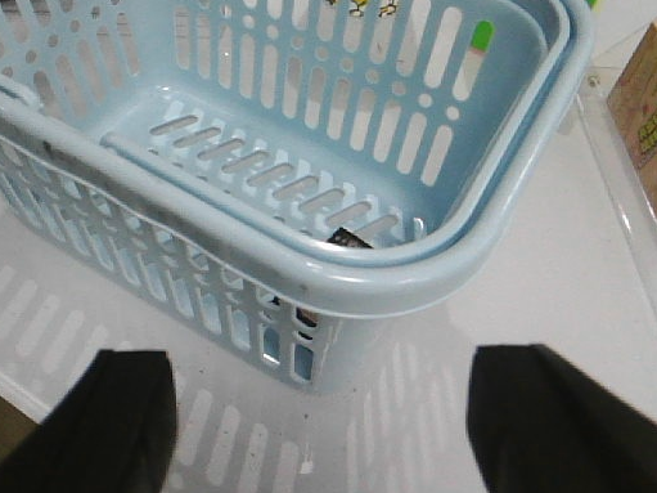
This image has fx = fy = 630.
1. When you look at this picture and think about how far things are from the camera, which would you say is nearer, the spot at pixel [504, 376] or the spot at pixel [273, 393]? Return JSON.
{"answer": "spot at pixel [504, 376]"}
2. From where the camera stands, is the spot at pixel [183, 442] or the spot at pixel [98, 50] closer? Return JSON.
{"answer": "spot at pixel [183, 442]"}
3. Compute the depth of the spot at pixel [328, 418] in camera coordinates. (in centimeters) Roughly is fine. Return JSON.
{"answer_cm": 37}
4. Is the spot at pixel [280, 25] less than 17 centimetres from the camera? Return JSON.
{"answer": false}
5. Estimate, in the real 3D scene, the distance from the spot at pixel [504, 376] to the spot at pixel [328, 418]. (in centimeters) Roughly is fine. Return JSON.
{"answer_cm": 29}
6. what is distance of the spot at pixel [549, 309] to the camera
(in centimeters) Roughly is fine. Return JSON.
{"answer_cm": 43}
